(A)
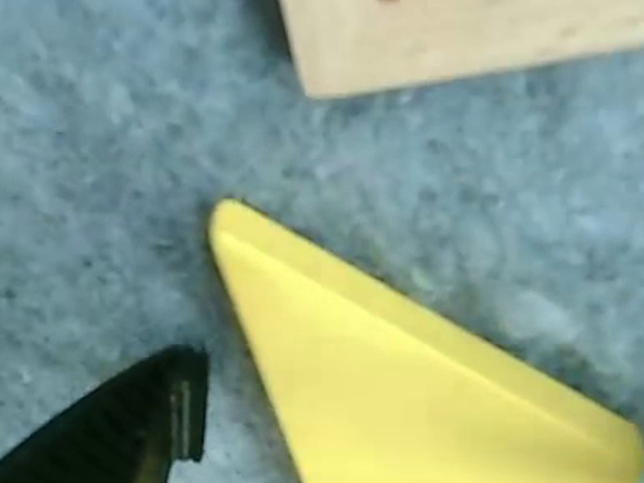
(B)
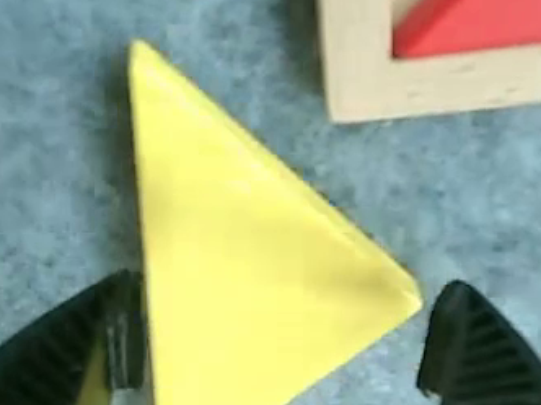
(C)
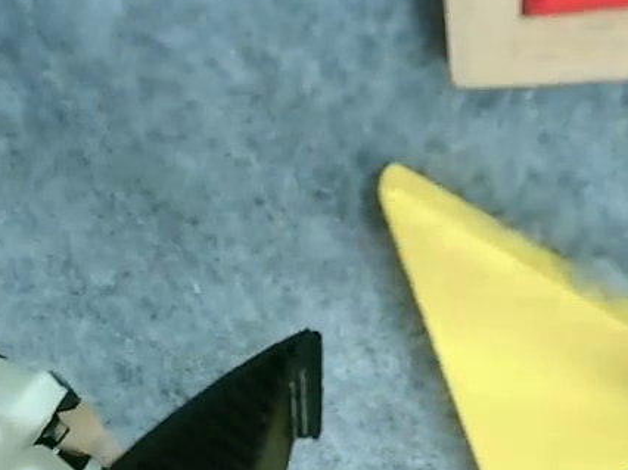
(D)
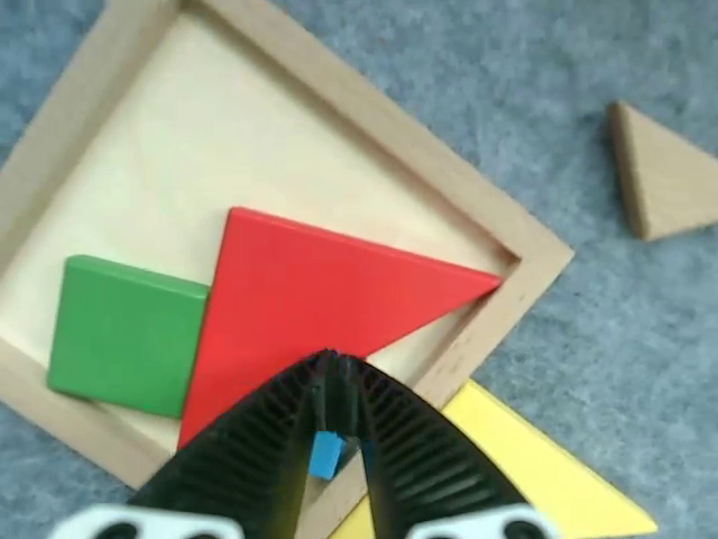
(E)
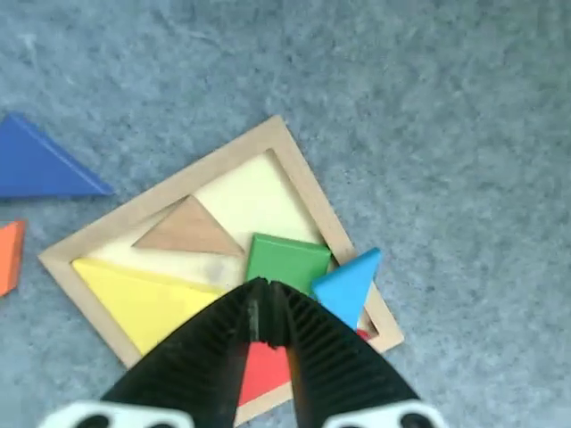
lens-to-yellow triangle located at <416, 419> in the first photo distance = 0.120 m
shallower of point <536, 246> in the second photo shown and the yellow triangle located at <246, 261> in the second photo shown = the yellow triangle located at <246, 261> in the second photo shown
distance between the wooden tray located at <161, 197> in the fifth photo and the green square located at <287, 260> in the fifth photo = 0.060 m
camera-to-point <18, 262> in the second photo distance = 0.134 m
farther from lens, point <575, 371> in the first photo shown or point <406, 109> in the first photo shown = point <575, 371> in the first photo shown
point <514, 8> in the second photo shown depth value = 0.107 m
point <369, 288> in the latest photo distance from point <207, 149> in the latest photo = 0.097 m
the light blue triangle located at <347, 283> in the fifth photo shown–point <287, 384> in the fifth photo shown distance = 0.062 m
